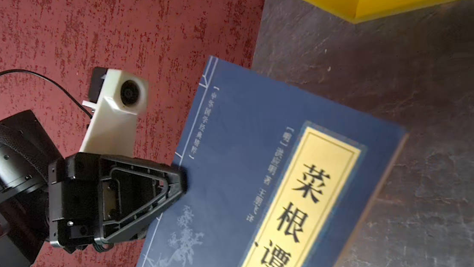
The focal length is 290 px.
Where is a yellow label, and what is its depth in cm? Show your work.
Position in the image: (325, 157)
Edge pixels: (268, 207), (319, 232)
Apparent size = sqrt((319 - 268)^2 + (232 - 207)^2) = 57 px
Physical size ≈ 3.0 cm
Depth = focal length * physical size / apparent size = 290 * 3.0 / 57 = 15.3 cm
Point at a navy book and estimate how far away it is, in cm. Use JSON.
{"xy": [288, 159], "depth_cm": 15.7}
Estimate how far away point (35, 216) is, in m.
0.292
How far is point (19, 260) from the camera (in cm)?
26.8
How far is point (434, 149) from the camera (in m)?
0.253
